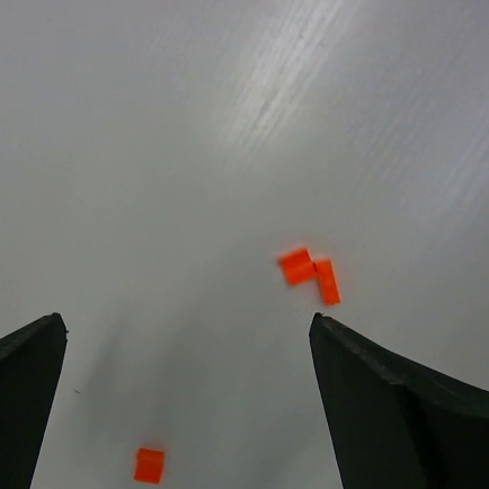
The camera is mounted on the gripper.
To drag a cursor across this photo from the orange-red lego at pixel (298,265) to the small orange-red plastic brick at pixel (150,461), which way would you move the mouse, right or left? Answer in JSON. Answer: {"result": "left"}
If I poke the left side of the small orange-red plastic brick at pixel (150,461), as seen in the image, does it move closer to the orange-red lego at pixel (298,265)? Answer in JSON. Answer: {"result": "yes"}
